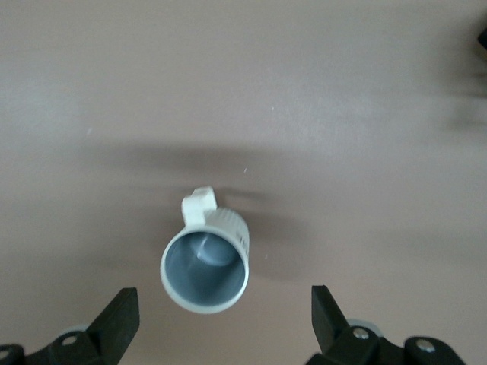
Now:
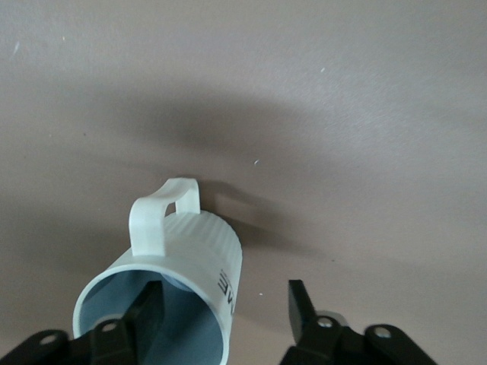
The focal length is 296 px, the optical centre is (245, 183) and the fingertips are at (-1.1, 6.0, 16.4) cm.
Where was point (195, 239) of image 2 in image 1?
[219, 218]
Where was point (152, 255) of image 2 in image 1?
[199, 224]
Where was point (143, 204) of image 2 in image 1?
[189, 198]
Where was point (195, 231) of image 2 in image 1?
[217, 215]
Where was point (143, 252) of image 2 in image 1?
[194, 223]
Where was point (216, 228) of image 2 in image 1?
[229, 214]
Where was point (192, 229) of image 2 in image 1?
[215, 215]
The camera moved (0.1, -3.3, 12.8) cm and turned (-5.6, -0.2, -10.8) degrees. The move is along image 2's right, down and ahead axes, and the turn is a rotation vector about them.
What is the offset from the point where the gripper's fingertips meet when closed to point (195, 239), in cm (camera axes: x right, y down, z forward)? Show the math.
Match in image 1: (219, 218)
Lens distortion: small
Without the rotation = (219, 218) rotated by (5.6, 0.2, 10.8) degrees = (217, 184)
Disparity in y = 184 − 239 = -55 px
Pixels from centre = 184 − 183 = 1 px
Depth = (focal length × move down − pixels from centre × move ahead) ÷ disparity = (296 × (-3.3) − 1 × 12.8) ÷ (-55) = (-976.8 − 12.8) ÷ (-55) = -989.6 ÷ (-55) = 18.0 cm
Right of the camera = (x − centre x) × depth ÷ focal length = (195 − 245) × 18.0 ÷ 296 = -3.0 cm
Down from the camera = (y − centre y) × depth ÷ focal length = (239 − 183) × 18.0 ÷ 296 = 3.4 cm
From the fingertips = (right, down, depth) − fingertips = (-3.0, 3.4, 18.0) − (-1.1, 6.0, 16.4) = (-1.9, -2.6, 1.6) cm
Between the fingers? no
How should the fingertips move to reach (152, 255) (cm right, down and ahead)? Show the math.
Match in image 1: (199, 224)
Lens distortion: small
Without the rotation = (199, 224) rotated by (5.6, 0.2, 10.8) degrees = (196, 186)
Disparity in y = 186 − 255 = -69 px
Pixels from centre = 186 − 183 = 3 px
Depth = (focal length × move down − pixels from centre × move ahead) ÷ disparity = (296 × (-3.3) − 3 × 12.8) ÷ (-69) = (-976.8 − 38.4) ÷ (-69) = -1015.2 ÷ (-69) = 14.7 cm
Right of the camera = (x − centre x) × depth ÷ focal length = (152 − 245) × 14.7 ÷ 296 = -4.6 cm
Down from the camera = (y − centre y) × depth ÷ focal length = (255 − 183) × 14.7 ÷ 296 = 3.6 cm
From the fingertips = (right, down, depth) − fingertips = (-4.6, 3.6, 14.7) − (-1.1, 6.0, 16.4) = (-3.5, -2.4, -1.7) cm
Between the fingers? no
